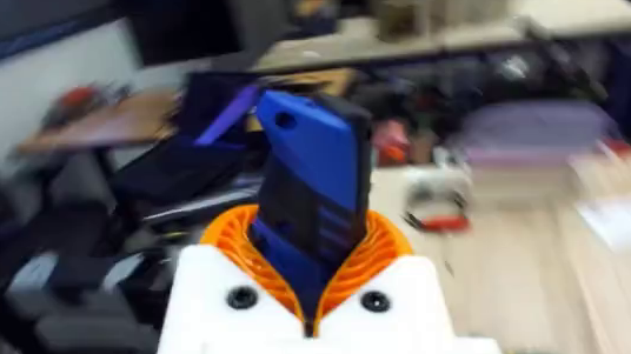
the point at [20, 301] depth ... 51.8 cm
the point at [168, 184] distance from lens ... 104.3 cm
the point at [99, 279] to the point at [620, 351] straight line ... 60.3 cm
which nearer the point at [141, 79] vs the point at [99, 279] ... The point at [99, 279]
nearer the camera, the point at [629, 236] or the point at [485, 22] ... The point at [629, 236]
